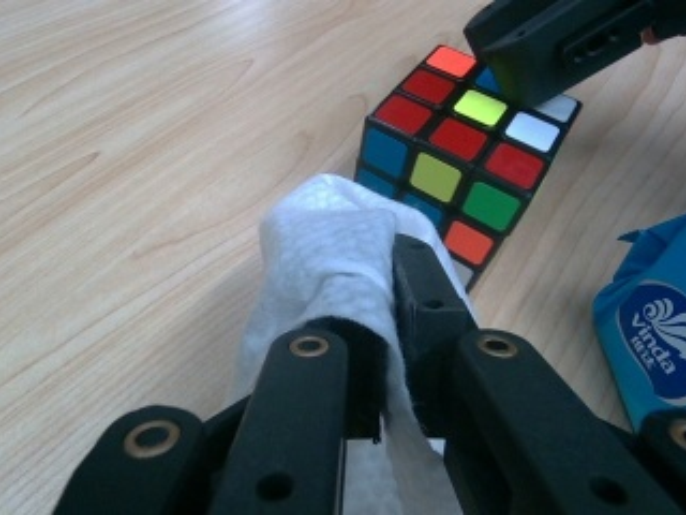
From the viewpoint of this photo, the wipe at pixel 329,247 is 97mm away.
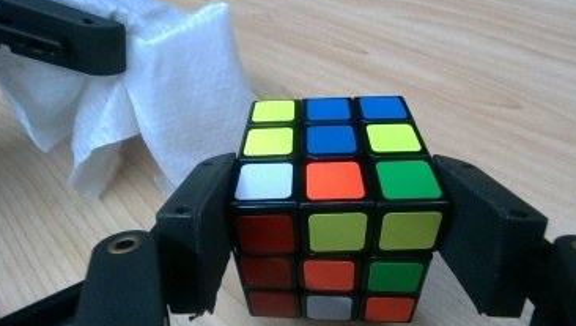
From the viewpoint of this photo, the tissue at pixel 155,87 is 141mm away.
